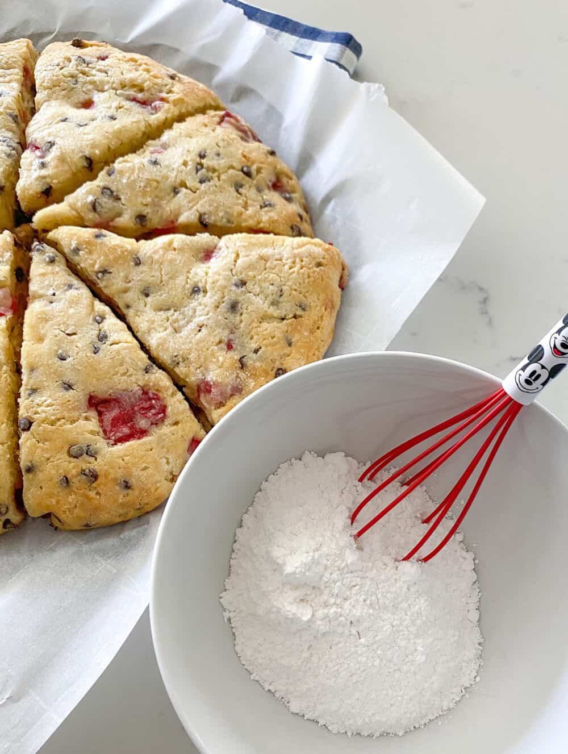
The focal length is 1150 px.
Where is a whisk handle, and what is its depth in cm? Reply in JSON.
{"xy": [539, 365], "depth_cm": 36.2}
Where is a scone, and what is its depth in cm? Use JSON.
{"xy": [217, 304], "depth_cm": 43.7}
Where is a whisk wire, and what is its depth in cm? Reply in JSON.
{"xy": [462, 482], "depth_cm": 39.1}
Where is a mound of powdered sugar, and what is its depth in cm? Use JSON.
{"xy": [350, 604], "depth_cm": 37.3}
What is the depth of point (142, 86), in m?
0.475
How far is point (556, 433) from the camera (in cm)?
37.7
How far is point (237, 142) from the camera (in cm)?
47.0
